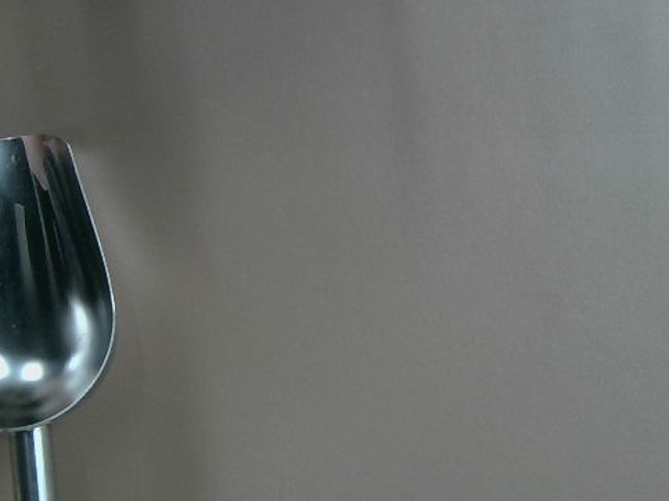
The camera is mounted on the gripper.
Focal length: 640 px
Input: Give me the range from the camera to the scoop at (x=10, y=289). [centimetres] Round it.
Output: 31 centimetres
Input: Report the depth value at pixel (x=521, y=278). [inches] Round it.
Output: 14 inches
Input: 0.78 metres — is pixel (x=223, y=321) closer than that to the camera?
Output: Yes
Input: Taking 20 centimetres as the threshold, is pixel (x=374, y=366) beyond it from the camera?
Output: Yes
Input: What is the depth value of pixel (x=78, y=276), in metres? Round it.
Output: 0.31 metres
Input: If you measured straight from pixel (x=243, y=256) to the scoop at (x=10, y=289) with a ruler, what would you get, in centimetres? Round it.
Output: 12 centimetres
